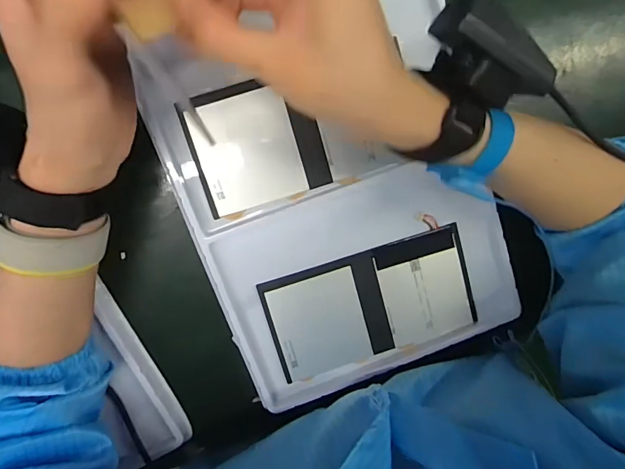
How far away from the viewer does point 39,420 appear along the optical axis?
0.929 feet

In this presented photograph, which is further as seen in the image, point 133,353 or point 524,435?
point 133,353

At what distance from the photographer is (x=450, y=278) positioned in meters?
0.37

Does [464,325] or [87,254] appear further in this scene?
[464,325]

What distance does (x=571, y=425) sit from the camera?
0.25 m

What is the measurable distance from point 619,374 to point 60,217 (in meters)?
0.33

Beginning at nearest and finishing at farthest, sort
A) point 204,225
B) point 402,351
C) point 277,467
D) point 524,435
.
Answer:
point 524,435 → point 277,467 → point 204,225 → point 402,351

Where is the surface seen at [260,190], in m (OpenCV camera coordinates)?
(-0.041, -0.035, 0.339)

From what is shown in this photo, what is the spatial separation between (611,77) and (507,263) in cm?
18.6

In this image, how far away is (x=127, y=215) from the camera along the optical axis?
346 mm

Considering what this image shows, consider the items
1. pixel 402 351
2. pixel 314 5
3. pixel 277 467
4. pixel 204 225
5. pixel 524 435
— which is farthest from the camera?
pixel 402 351

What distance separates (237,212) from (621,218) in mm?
273

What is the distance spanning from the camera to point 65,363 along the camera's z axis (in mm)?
292

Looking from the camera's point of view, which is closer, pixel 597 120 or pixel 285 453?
pixel 285 453

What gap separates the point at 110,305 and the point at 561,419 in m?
0.33

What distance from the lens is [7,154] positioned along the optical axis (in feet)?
0.76

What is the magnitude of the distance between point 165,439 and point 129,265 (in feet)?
0.51

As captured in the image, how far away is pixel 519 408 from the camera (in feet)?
0.89

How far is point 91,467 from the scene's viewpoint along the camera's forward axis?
0.938 feet

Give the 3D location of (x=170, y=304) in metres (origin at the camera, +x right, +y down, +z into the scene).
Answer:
(-0.121, 0.060, 0.366)

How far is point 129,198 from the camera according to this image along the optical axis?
344 millimetres

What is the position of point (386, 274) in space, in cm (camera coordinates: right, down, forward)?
(6.3, 3.4, 36.5)
